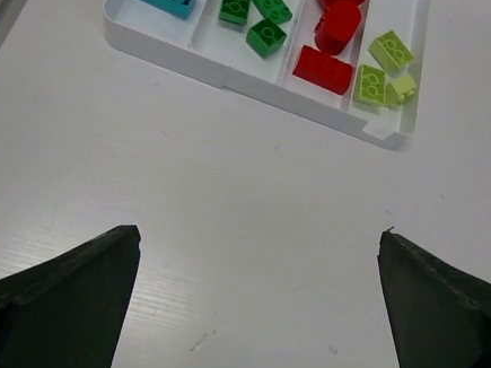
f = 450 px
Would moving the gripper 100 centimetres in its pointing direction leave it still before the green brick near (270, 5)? No.
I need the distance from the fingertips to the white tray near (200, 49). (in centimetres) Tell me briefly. It measures 38.0 centimetres.
